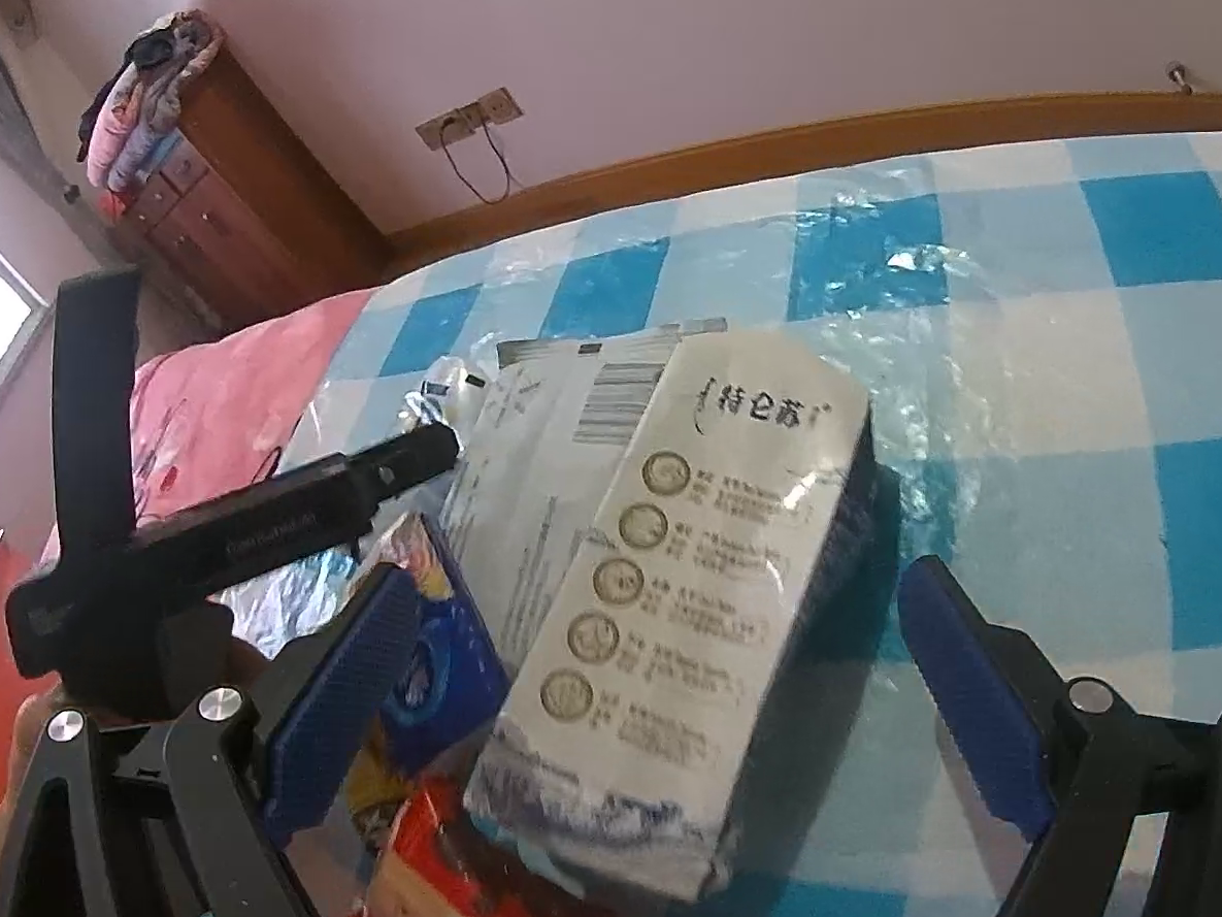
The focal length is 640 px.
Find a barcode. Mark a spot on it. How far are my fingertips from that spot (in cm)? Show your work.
Where the fingertips would meet: at (670, 569), depth ≈ 12.9 cm
Barcode: at (622, 388), depth ≈ 19.9 cm
Forward = object depth - fingertip depth = 19.9 - 12.9 = 7.0 cm
Right of the fingertips ≈ -1.5 cm
Down from the fingertips ≈ -3.8 cm
Total distance = sqrt(forward^2 + right^2 + down^2) = sqrt(7.0^2 + (-1.5)^2 + (-3.8)^2) = 8.1 cm
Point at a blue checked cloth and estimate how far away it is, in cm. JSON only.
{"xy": [1178, 384], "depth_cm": 13.6}
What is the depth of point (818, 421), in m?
0.152
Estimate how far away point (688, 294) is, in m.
0.247
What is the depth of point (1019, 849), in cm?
9.6
